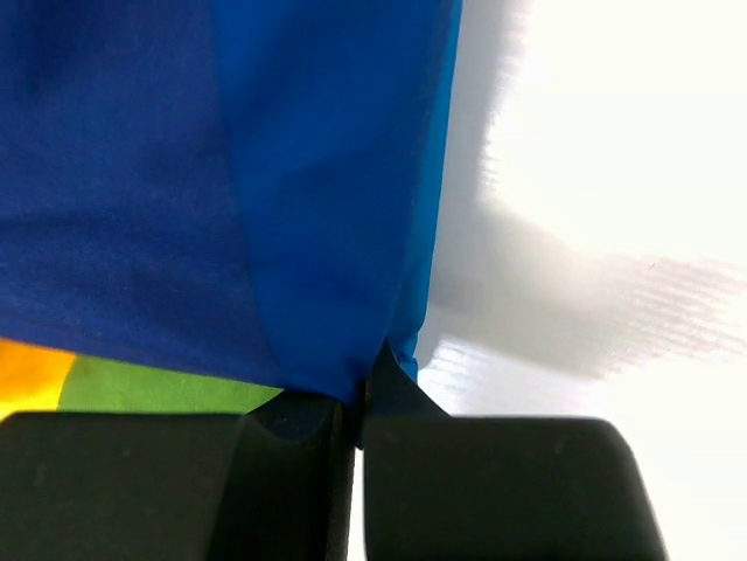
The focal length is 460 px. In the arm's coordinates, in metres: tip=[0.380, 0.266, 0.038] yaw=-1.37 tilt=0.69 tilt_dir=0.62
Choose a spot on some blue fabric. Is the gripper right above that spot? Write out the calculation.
Blue fabric: pixel (293, 234)
Going straight down, the gripper lands at: (388, 314)
Offset right in the image: about -0.022 m
Offset up in the image: about 0.034 m
Image right, in the arm's axes = (cos(yaw), sin(yaw)) = (cos(-1.37), sin(-1.37)) = (0.199, -0.980)
Image up, in the arm's axes = (-sin(yaw), cos(yaw)) = (0.980, 0.199)
Move = offset right * image right + offset up * image up = -0.022 * (0.199, -0.980) + 0.034 * (0.980, 0.199) = (0.029, 0.028) m
Goal = tip + move = (0.380, 0.266) + (0.029, 0.028) = (0.409, 0.294) m
Length of the move = sqrt(0.029^2 + 0.028^2) = 0.040 m
Lined up (within 0.02 m)? 0.040 >= 0.02, so no
